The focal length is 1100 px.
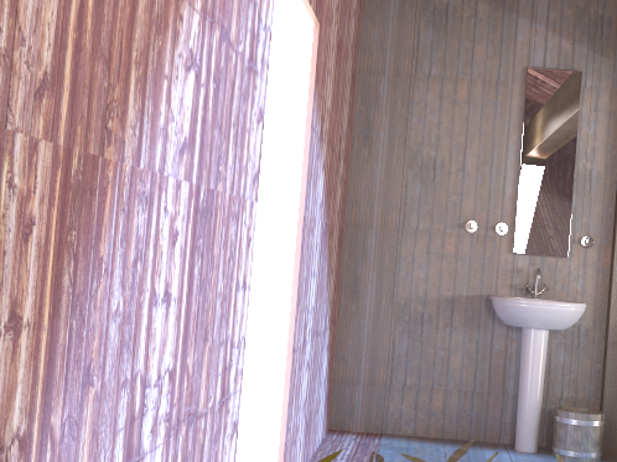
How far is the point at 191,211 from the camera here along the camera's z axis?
8.75ft

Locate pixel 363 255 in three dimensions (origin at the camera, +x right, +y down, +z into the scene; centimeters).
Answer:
(36, 16, 705)

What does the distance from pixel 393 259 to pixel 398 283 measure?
15 centimetres

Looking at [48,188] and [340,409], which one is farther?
[340,409]

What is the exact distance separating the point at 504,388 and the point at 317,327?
5.55ft

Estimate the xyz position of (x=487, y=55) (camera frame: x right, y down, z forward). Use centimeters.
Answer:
(115, -113, 700)

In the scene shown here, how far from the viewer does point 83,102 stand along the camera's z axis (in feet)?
5.98

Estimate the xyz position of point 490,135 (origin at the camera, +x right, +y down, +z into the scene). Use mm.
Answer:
(1165, -613, 6986)

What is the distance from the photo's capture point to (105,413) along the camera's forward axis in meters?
2.10

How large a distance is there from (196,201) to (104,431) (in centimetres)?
77

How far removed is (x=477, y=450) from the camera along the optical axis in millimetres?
6638

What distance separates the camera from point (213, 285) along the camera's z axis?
3007 mm

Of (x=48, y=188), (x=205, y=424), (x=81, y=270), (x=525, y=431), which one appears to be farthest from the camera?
(x=525, y=431)

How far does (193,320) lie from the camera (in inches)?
110

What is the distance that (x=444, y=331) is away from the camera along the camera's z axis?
699 cm

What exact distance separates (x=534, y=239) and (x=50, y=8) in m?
5.59

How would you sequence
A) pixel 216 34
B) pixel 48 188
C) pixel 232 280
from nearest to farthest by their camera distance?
1. pixel 48 188
2. pixel 216 34
3. pixel 232 280

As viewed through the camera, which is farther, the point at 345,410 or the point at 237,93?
the point at 345,410

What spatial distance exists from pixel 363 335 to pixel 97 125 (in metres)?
5.26

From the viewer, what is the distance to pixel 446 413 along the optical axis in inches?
275

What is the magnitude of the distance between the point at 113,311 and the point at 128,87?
419 millimetres

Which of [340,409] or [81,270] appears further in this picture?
[340,409]

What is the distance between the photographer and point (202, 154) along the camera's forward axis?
8.98 ft
